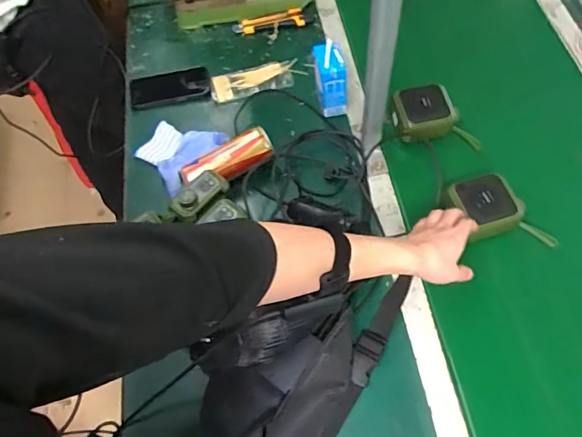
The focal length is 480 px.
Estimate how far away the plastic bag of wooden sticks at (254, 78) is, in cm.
89.6
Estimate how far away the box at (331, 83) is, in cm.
81.1
